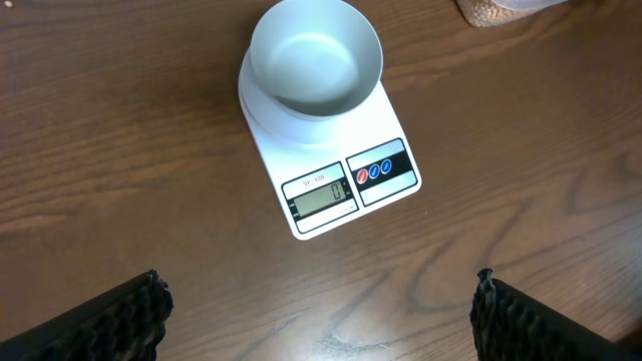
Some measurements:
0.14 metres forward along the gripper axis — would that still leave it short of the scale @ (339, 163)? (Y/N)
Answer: Y
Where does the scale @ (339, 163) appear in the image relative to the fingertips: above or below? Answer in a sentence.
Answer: In the image, the scale @ (339, 163) is above the fingertips.
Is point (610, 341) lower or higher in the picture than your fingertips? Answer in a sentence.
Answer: In the picture, point (610, 341) appears lower than the fingertips.
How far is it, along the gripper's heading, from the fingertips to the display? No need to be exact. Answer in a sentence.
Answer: Moving straight along its axis, the tool tip reaches the level of the display after 0.23 metres.
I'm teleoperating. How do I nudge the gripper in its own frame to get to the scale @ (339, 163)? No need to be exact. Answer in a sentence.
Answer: The hand-frame displacement from the fingertips to the scale @ (339, 163) is 0.02 metres right, 0.06 metres down and 0.24 metres forward.
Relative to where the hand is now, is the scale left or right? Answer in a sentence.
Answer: Relative to the end effector, the scale falls on the right.
